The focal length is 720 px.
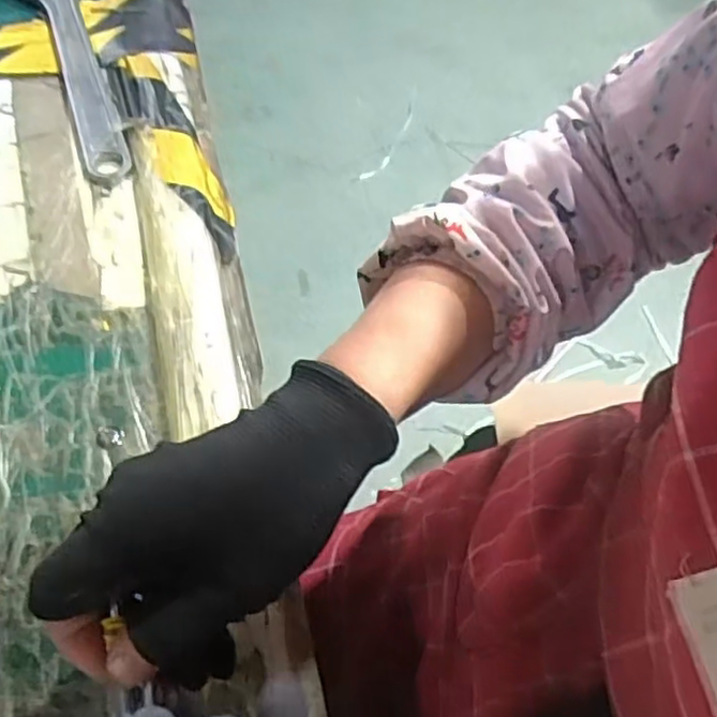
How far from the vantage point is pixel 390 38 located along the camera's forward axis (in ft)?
5.41

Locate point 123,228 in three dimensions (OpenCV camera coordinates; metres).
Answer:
(-0.150, -0.083, 0.453)

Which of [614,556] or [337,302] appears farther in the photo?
[337,302]

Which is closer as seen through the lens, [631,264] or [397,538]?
[631,264]

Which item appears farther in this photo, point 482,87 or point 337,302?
point 482,87

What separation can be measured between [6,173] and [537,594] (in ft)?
1.37

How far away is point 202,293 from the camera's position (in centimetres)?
40.9

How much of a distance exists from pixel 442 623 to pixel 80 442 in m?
0.21

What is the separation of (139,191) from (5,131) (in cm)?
12.0

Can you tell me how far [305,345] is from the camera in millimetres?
1251

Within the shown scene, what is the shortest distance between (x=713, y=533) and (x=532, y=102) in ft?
5.04

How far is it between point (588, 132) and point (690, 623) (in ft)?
0.67

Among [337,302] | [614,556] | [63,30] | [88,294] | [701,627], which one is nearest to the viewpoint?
[701,627]

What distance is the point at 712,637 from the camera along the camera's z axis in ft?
0.65

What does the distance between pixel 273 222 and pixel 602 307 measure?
1.07 m

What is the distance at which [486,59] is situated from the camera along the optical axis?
169.3 centimetres

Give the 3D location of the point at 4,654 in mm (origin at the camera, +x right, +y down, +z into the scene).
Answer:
(-159, 133, 318)

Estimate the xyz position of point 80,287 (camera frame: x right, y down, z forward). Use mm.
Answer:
(-168, -43, 429)

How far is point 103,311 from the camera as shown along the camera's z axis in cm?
42.1

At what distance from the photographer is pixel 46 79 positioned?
52.9 cm

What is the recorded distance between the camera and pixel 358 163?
58.25 inches

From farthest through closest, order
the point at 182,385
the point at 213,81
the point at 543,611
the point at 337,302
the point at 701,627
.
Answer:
1. the point at 213,81
2. the point at 337,302
3. the point at 182,385
4. the point at 543,611
5. the point at 701,627

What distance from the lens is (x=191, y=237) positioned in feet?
1.41
